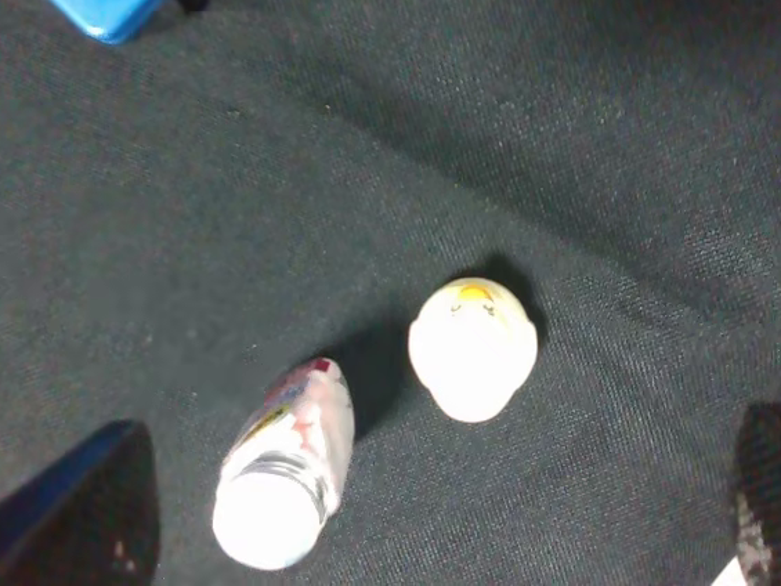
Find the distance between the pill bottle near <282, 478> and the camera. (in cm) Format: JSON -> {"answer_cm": 25.1}
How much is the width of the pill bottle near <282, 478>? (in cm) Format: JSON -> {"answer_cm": 3.8}
